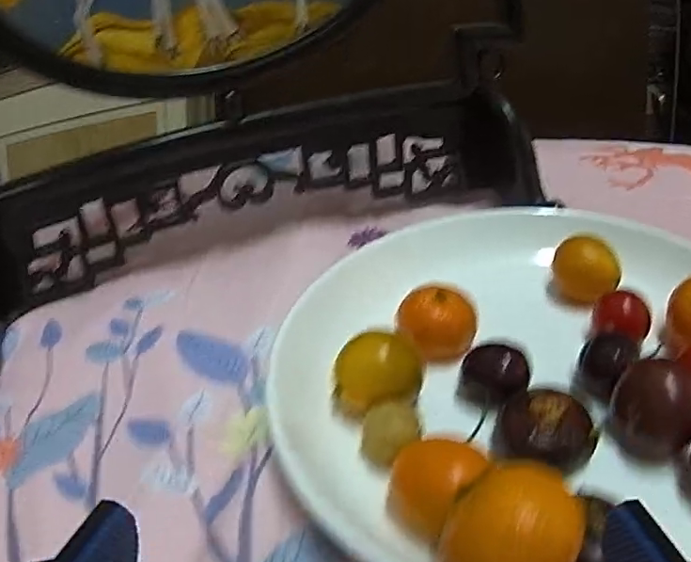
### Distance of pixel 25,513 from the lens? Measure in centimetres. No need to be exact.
Around 22 cm.

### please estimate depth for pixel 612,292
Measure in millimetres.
Around 258 mm.

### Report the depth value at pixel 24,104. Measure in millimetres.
Around 1077 mm.

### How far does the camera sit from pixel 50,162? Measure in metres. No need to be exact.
Around 1.12 m.

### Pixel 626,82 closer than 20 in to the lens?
Nope.

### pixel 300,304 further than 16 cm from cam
Yep.

